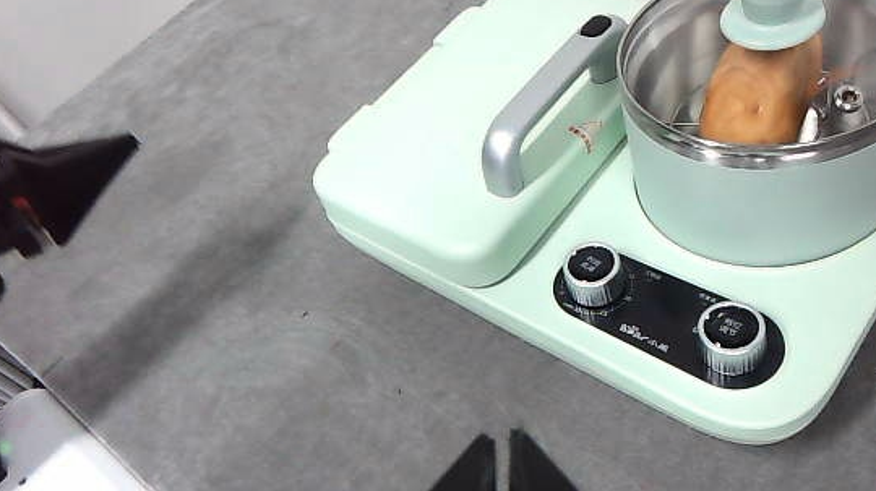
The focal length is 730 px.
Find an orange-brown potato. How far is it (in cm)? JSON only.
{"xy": [761, 91], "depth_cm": 37.3}
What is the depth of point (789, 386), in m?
0.362
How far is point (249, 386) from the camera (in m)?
0.517
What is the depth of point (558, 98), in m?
0.434
